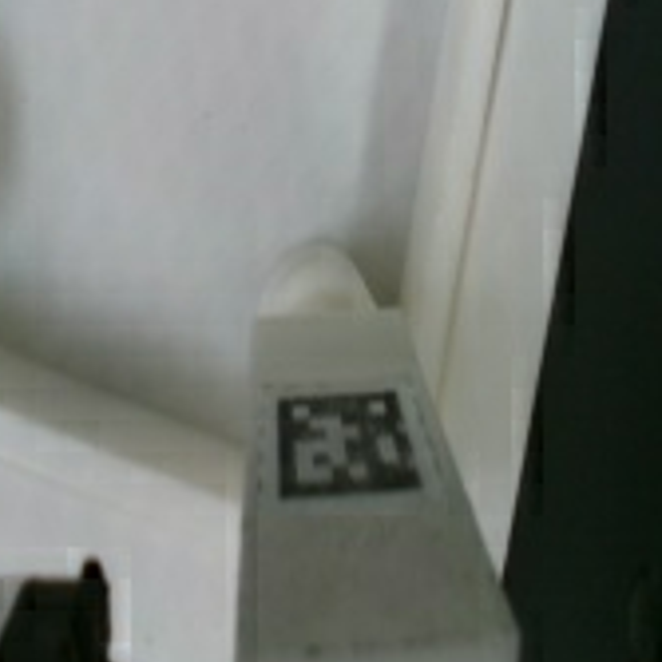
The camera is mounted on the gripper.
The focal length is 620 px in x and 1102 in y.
Tell me which of the spot at (331, 49) and the leg at (374, 485) sits nearer to the lens.
The leg at (374, 485)

Relative to the camera, is the spot at (648, 61) nearer than the spot at (426, 517)? Yes or no?
No

Does the spot at (382, 53) fall at a range of less than 370 mm from the camera? Yes or no?
Yes

Depth to the spot at (541, 481), please. (Unit: mm)
175 mm

For the spot at (438, 243) and the spot at (608, 656), which is farther from the camera?
The spot at (608, 656)

Distance from the spot at (541, 481) to the leg at (374, 485)? (Unit: mm)
103 mm

The spot at (648, 61) is how far from the spot at (438, 243)? (Unit: mm)
73 mm

Distance, the spot at (382, 53) to the spot at (426, 517)? (Unit: mm)
91 mm

